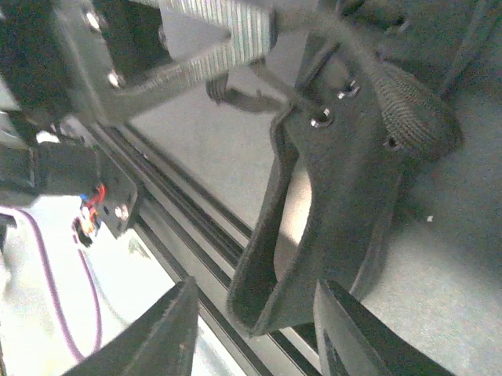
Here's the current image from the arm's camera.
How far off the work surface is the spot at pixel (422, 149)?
roughly 6.0 cm
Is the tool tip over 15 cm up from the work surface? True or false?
false
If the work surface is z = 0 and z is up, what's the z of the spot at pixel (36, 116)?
roughly 14.4 cm
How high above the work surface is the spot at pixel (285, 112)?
roughly 7.1 cm
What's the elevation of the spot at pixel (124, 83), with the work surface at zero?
roughly 11.9 cm
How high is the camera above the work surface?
roughly 18.2 cm
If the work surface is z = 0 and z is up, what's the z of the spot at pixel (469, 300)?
roughly 0.0 cm
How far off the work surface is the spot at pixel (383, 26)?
roughly 5.2 cm
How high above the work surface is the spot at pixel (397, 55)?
roughly 5.0 cm
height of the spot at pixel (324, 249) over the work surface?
roughly 5.5 cm
